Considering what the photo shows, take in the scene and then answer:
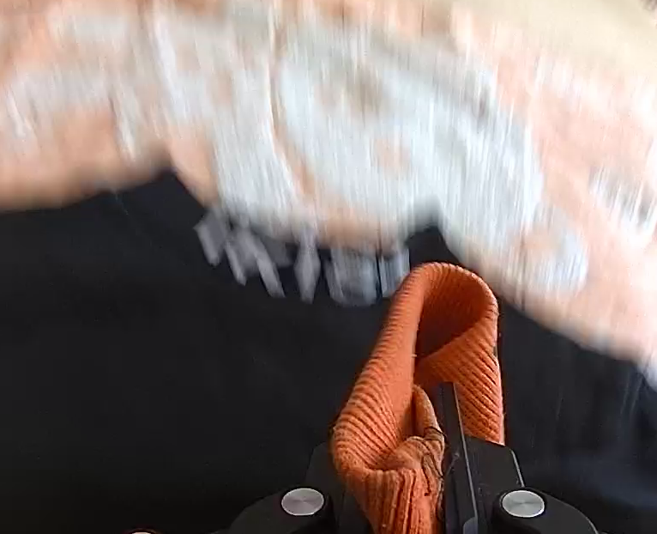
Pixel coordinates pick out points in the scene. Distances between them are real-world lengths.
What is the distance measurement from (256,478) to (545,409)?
0.410ft

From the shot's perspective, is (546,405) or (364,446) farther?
(546,405)

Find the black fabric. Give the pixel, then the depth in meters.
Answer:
(68, 415), 0.168 meters

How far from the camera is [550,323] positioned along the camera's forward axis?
25.2 centimetres

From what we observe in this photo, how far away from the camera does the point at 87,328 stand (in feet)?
0.613

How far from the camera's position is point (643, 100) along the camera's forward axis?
0.491 meters

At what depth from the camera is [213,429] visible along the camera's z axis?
17.8cm

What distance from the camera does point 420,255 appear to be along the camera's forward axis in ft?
0.835

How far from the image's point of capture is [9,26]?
294mm

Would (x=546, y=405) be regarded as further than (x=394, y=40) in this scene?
No

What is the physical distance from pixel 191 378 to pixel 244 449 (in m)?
0.032

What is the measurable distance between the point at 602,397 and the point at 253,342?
0.534 ft

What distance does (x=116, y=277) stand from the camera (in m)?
0.199

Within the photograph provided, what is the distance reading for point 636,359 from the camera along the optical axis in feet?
0.832

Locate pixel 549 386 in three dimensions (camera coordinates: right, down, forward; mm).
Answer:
(98, 54, 219)

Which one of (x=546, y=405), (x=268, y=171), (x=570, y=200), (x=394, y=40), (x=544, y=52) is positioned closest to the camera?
(x=546, y=405)

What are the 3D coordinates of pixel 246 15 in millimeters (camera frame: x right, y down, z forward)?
(-63, -176, 344)

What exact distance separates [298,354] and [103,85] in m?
0.199

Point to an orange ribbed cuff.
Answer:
[428,415]
